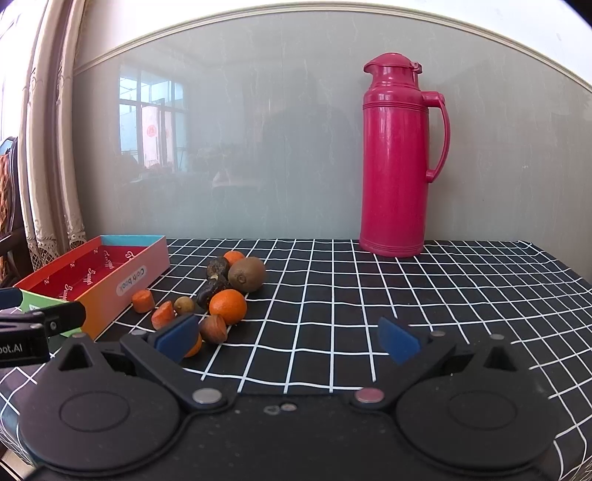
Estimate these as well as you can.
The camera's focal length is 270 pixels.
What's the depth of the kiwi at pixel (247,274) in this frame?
approx. 35.2 cm
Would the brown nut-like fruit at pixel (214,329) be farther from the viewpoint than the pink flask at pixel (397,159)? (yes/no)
no
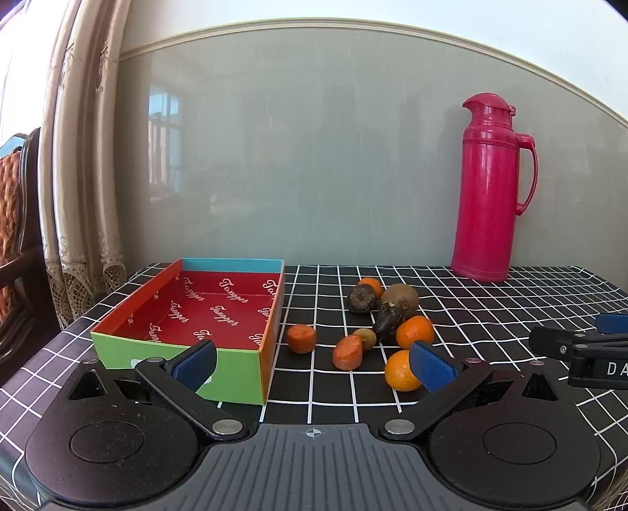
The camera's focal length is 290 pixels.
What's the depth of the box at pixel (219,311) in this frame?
approx. 38.4 cm
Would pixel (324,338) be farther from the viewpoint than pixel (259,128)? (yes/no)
no
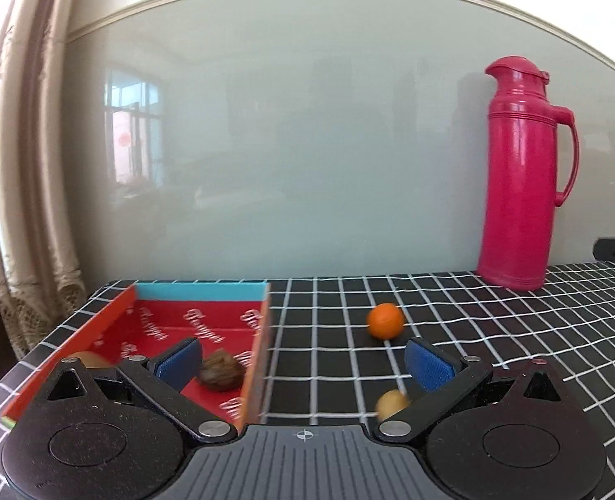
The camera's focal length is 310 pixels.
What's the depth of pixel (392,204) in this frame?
approx. 49.5 cm
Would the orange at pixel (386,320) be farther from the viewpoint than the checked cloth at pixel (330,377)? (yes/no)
yes
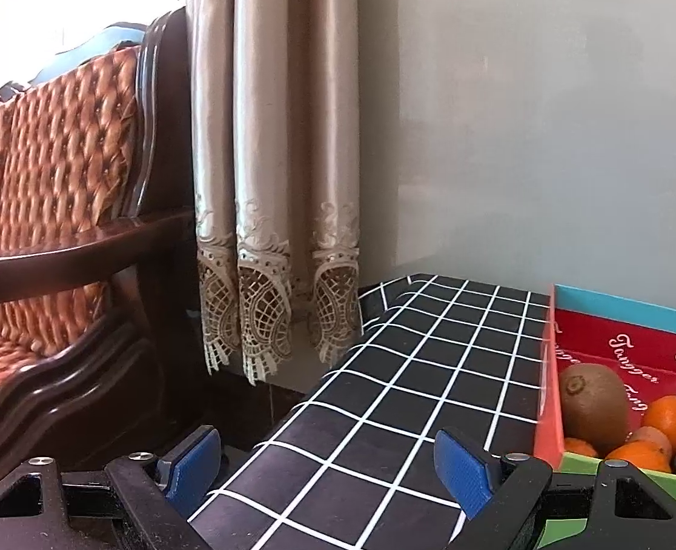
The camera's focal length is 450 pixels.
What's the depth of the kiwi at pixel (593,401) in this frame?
approx. 19.8 cm
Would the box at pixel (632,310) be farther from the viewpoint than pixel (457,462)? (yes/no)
yes
